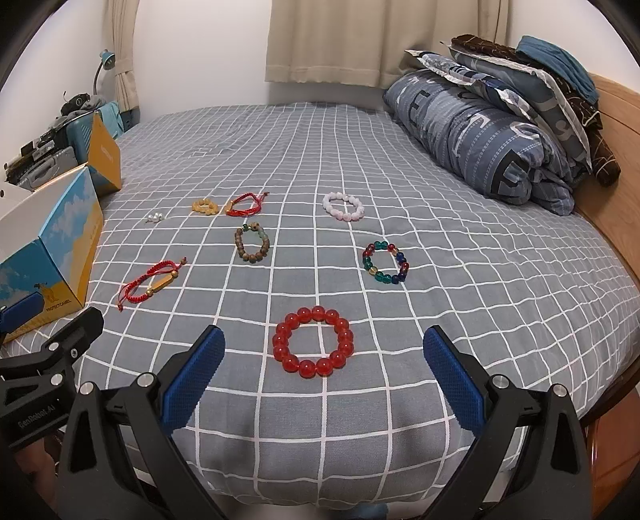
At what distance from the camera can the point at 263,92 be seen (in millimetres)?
1009

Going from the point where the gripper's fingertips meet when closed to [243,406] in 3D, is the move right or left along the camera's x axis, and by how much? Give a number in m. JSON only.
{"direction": "left", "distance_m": 0.063}

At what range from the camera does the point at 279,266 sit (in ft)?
0.906

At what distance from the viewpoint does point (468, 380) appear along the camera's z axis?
6.8cm

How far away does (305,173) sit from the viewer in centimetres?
51.0

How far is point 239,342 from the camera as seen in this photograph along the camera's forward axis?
19.7 centimetres

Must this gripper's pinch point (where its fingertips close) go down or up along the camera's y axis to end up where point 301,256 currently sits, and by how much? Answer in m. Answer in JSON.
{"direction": "up", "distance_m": 0.041}

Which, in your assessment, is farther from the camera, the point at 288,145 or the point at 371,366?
the point at 288,145

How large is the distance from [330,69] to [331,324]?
109.3 cm

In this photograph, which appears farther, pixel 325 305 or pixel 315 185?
pixel 315 185

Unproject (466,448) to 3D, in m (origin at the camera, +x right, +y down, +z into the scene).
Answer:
(0.109, 0.147, 0.126)

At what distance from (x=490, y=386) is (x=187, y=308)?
24.8 cm

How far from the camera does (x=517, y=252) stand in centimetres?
32.1

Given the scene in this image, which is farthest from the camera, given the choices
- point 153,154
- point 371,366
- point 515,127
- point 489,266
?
point 153,154

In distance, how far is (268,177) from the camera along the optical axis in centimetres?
47.9

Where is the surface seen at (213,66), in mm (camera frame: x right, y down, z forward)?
(-583, -998, 868)

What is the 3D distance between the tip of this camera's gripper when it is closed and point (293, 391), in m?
0.078

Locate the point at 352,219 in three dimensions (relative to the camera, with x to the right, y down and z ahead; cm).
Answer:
(3.8, -6.0, 35.6)

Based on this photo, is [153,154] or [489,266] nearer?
[489,266]

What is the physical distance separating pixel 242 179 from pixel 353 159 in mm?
310

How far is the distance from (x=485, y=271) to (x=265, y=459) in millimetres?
325

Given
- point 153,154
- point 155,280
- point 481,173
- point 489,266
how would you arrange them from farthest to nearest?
point 153,154 > point 481,173 > point 489,266 > point 155,280

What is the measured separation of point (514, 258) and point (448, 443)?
12.04 inches

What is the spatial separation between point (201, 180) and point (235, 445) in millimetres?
495

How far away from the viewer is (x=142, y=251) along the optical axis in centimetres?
27.2

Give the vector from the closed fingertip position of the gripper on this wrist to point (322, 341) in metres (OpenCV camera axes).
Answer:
(-0.005, 0.035, 0.080)

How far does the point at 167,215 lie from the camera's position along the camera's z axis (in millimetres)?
343
